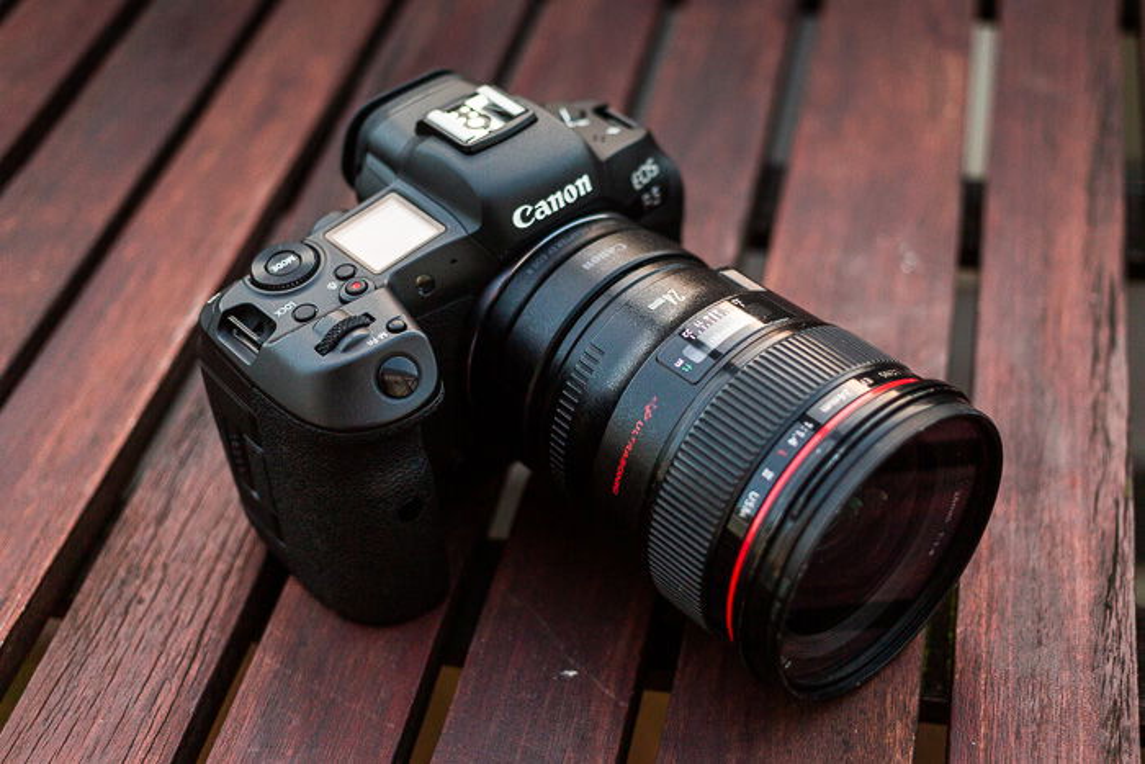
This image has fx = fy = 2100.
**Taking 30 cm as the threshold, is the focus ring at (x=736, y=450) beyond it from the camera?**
Yes

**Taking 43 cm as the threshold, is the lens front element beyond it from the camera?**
Yes

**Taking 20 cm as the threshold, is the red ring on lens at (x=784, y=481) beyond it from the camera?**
Yes

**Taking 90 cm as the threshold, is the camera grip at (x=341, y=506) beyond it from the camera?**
No

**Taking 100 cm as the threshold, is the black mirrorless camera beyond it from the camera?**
No

